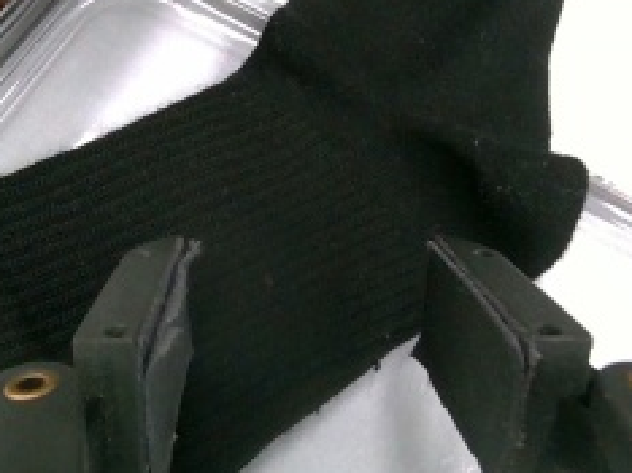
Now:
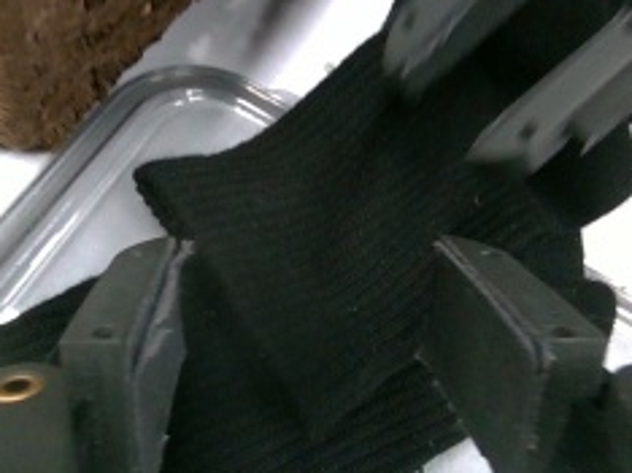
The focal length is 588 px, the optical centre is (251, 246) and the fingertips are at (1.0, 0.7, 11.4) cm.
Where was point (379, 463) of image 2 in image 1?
[330, 358]
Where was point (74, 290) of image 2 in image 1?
out of view
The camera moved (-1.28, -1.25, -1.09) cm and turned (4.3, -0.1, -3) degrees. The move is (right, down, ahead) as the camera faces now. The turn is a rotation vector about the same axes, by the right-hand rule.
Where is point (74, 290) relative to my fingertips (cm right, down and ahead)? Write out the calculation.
Same point in image 1: out of view, so can't triangulate
Depth ≈ 10.9 cm
Right of the camera = (x - centre x) * depth / focal length = (74 - 251) * 10.9 / 588 = -3.3 cm
Down from the camera = (y - centre y) * depth / focal length = (290 - 246) * 10.9 / 588 = 0.8 cm
From the fingertips = (right, down, depth) - fingertips = (-3.3, 0.8, 10.9) - (1.0, 0.7, 11.4) = (-4.3, 0.1, -0.5) cm
Is that point where the fingertips would close? maybe
